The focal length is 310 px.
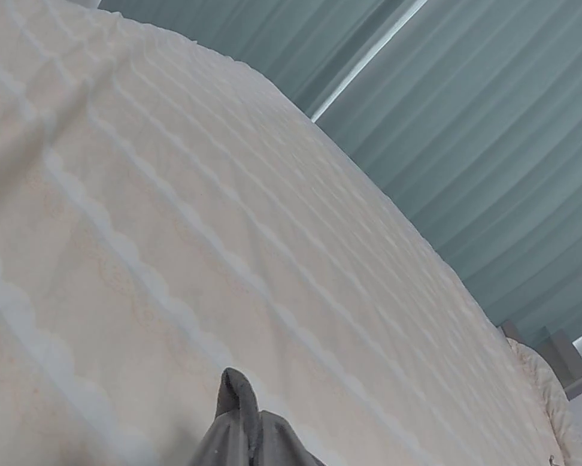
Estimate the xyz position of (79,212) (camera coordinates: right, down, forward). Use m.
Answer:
(-0.133, -0.015, 0.169)

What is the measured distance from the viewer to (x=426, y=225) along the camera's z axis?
4.797 ft

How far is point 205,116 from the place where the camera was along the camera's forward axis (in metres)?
0.435

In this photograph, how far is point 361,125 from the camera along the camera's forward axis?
1.420 metres

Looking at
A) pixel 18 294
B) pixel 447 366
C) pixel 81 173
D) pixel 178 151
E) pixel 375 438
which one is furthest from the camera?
pixel 447 366

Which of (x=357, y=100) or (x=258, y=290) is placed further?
(x=357, y=100)

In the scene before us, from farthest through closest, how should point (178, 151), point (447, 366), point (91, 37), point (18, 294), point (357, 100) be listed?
point (357, 100)
point (447, 366)
point (91, 37)
point (178, 151)
point (18, 294)

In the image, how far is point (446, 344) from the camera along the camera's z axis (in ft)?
1.683

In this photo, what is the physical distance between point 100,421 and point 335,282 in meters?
0.285

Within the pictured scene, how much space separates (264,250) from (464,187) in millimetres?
1377

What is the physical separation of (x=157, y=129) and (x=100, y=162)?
0.114 meters

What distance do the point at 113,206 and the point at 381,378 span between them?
28.6 centimetres

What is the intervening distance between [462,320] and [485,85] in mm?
1076

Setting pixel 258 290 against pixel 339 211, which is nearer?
pixel 258 290

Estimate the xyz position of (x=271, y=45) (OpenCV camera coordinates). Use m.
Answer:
(-0.077, -0.939, 1.428)

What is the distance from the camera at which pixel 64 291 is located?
5.14 inches

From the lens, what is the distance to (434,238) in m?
1.470

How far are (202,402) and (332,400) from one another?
0.114m

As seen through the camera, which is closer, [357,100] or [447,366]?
[447,366]

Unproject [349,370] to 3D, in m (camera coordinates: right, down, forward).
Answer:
(0.055, 0.122, 0.262)

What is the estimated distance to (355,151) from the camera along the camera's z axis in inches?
57.58

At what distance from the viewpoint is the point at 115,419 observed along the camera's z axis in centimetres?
10.9

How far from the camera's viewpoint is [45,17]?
0.307 meters
